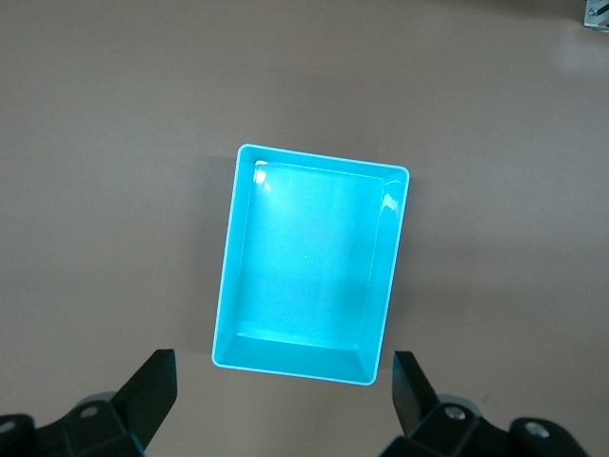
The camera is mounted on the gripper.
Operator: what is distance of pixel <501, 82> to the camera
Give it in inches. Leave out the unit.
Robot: 24.1
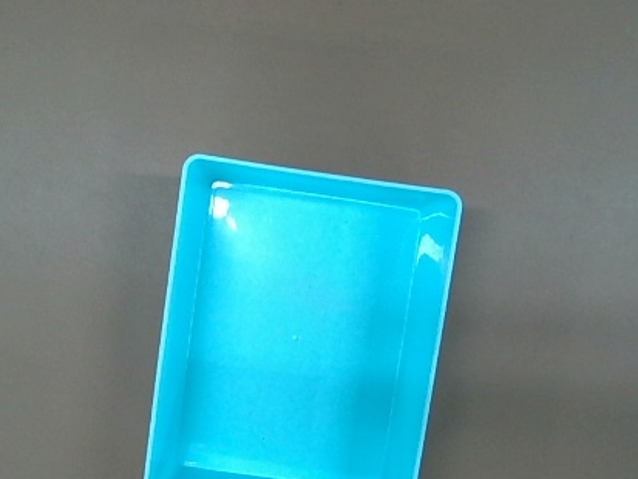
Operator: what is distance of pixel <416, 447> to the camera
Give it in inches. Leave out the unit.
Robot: 20.9
